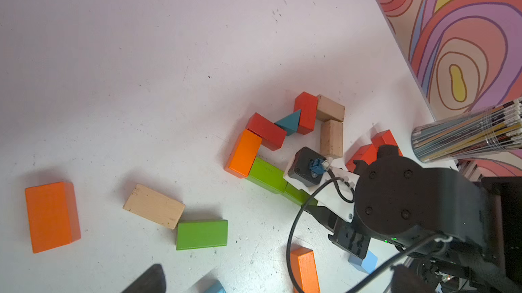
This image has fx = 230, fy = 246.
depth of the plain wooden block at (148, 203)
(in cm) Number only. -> 25.8
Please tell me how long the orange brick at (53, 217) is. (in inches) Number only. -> 2.3
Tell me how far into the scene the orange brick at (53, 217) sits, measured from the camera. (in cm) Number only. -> 22.3
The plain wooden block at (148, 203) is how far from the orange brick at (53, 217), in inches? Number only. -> 3.2
